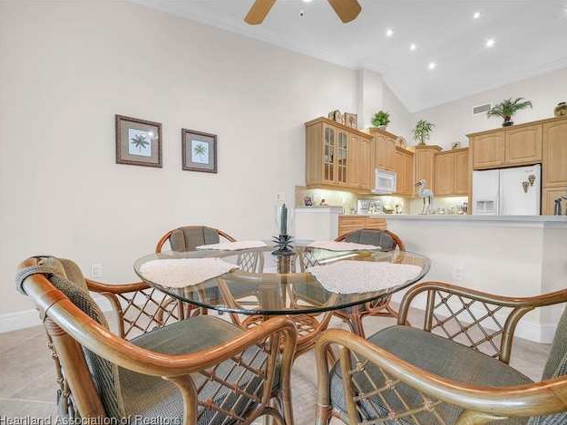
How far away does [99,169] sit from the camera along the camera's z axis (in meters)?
2.42

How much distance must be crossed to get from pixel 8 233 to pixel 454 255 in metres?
3.67

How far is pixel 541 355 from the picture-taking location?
5.54 ft

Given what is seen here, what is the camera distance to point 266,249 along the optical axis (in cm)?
167

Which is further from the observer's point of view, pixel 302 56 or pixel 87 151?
pixel 302 56

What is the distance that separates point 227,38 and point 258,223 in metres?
2.32

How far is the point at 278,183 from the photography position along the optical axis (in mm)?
3666

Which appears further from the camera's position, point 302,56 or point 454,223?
point 302,56

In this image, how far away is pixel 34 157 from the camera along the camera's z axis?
216cm

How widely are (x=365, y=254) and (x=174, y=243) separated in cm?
129

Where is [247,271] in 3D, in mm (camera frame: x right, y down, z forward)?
(-170, 275, 1205)

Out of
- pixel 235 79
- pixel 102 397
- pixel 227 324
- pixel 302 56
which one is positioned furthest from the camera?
pixel 302 56

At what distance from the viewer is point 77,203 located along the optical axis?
7.64 feet

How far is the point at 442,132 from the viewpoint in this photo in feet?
18.5

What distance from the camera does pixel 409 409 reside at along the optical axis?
605mm

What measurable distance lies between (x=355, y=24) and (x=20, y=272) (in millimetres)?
4295

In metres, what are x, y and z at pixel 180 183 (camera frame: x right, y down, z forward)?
(-1.14, -0.32, 2.87)

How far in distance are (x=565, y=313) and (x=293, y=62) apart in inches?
159

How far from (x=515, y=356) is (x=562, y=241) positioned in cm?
88

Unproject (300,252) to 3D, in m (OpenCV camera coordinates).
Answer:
(0.10, 0.24, 1.56)

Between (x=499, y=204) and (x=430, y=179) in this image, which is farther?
(x=430, y=179)

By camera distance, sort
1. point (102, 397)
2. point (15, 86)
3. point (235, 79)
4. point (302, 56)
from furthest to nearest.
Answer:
point (302, 56)
point (235, 79)
point (15, 86)
point (102, 397)

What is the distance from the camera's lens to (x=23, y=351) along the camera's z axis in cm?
177
